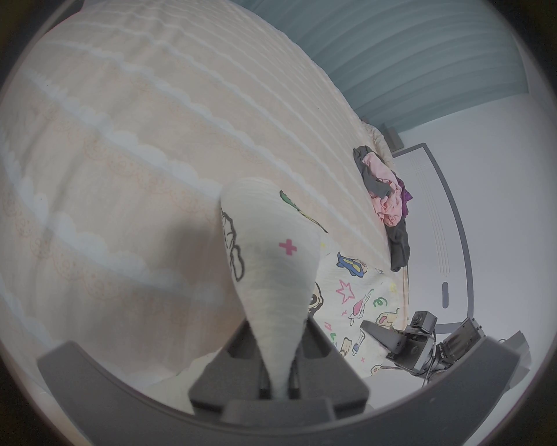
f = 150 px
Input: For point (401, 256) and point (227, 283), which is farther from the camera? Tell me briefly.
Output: Point (401, 256) lies farther out.
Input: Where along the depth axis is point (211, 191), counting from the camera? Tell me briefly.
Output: It's roughly 11.8 cm from the lens.
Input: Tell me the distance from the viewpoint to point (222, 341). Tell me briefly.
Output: About 9.5 cm.
